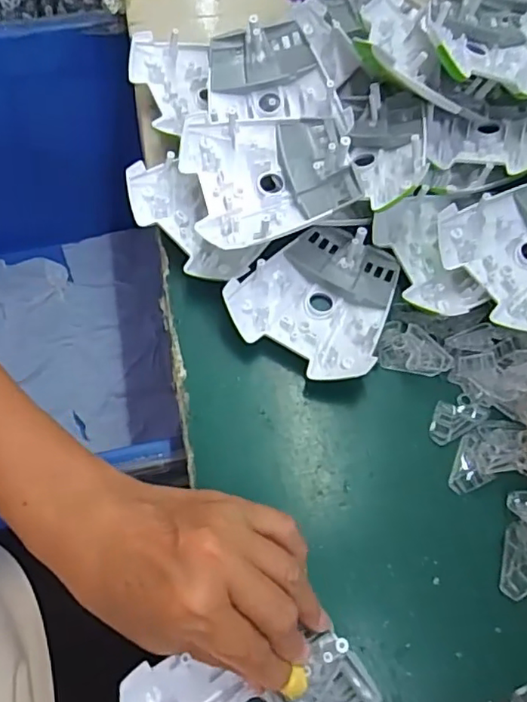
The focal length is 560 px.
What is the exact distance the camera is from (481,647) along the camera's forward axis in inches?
11.87

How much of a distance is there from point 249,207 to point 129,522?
0.709 ft

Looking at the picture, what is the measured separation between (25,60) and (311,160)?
39.5cm

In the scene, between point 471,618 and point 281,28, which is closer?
point 471,618

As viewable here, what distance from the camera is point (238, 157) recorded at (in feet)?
1.251

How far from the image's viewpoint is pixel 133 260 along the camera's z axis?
0.845 meters

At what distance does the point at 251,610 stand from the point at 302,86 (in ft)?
1.142

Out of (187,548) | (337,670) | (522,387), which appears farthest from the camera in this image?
(522,387)

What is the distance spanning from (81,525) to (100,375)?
1.787 ft

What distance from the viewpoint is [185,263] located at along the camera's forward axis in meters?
0.377

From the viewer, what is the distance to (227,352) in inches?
14.48

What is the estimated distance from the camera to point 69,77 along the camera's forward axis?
618 millimetres

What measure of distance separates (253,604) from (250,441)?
115 mm

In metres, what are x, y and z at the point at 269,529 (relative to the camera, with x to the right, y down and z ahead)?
(0.003, 0.086, 0.272)

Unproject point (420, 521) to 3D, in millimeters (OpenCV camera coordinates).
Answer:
(92, 100, 331)

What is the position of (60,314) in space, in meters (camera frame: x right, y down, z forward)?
(-0.293, -0.053, 0.815)

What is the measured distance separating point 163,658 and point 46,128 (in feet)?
2.034

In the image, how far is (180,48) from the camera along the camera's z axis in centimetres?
45.0

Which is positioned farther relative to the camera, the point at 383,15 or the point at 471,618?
the point at 383,15

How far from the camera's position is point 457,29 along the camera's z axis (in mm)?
408

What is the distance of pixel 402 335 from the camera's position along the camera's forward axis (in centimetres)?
36.3

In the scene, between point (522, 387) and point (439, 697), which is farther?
point (522, 387)

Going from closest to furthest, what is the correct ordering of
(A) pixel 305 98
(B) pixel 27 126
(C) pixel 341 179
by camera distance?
(C) pixel 341 179 → (A) pixel 305 98 → (B) pixel 27 126
